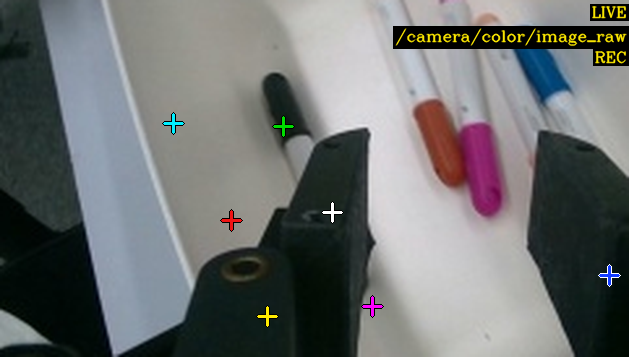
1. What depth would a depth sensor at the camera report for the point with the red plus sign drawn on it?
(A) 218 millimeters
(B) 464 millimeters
A
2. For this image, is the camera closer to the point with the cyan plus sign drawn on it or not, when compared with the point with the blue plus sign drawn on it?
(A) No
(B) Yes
A
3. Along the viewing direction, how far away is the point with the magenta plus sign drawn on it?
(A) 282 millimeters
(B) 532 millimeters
A
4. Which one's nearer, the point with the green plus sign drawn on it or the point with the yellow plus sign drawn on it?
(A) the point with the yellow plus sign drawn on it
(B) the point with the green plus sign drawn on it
A
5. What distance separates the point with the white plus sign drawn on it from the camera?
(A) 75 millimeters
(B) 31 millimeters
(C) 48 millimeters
A
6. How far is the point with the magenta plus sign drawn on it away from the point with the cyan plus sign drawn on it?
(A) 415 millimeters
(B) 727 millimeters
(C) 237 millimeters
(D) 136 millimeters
D
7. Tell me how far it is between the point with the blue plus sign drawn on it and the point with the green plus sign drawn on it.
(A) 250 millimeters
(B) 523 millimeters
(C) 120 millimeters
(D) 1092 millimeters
A
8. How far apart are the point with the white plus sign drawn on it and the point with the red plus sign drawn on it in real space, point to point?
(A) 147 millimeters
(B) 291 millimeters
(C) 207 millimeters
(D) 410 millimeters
A
